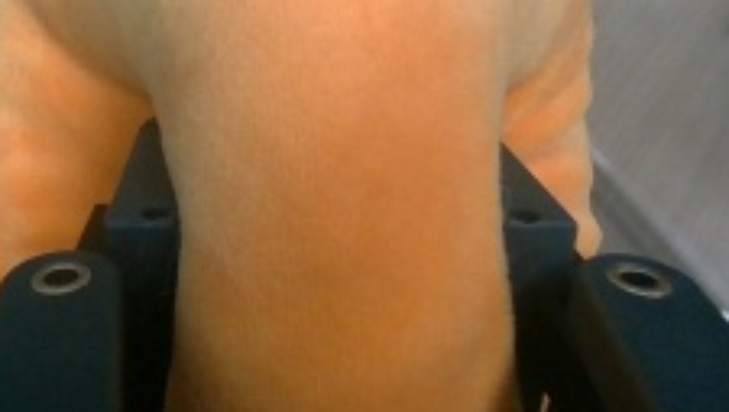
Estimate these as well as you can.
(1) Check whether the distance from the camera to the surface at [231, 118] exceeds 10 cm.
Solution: nope
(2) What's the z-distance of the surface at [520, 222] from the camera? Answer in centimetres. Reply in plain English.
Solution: In this image, the depth of the surface at [520, 222] is roughly 8.6 cm.
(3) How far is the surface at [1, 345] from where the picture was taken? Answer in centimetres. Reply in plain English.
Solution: The surface at [1, 345] has a depth from the camera of 6.0 cm.
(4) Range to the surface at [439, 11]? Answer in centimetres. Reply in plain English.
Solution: Relative to the camera, the surface at [439, 11] sits at a depth of 7.4 cm.
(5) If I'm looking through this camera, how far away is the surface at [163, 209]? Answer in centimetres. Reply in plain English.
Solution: Along the camera's viewing axis, the surface at [163, 209] is 8.2 cm out.
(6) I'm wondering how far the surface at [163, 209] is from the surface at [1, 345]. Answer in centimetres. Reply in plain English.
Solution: The Euclidean distance from the surface at [1, 345] to the surface at [163, 209] measures 2.6 cm.
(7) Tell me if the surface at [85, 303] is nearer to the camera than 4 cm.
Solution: nope
